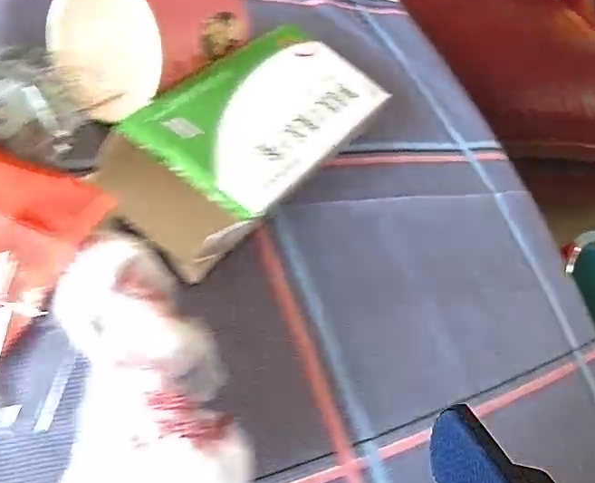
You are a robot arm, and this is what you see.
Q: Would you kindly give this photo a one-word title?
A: Clutter
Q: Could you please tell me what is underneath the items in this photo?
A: A plaid cloth
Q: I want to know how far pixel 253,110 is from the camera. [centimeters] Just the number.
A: 25.3
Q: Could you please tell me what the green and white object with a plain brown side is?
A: It is a cardboard box.
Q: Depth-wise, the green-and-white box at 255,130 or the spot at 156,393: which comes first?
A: spot at 156,393
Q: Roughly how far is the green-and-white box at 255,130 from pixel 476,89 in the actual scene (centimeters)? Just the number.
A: 47.3
